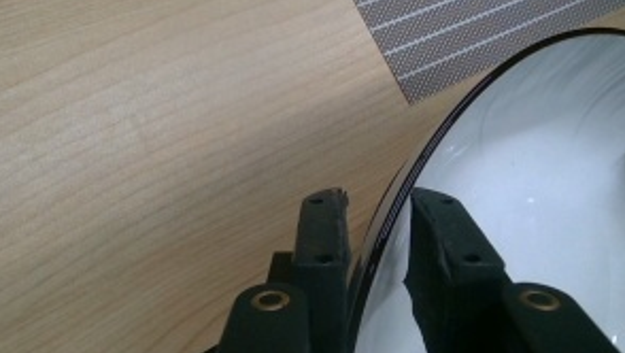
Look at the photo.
- pixel column 313, row 81 compared to pixel column 324, row 200, nearer: Pixel column 324, row 200.
- pixel column 392, row 258 distance from viewpoint: 109 millimeters.
- pixel column 271, row 64 depth: 197 millimeters.
- pixel column 171, row 220 z distance from camera: 174 millimeters.
- range to pixel column 545, row 5: 237 millimeters.
- pixel column 594, row 162 distance from lens: 154 millimeters.
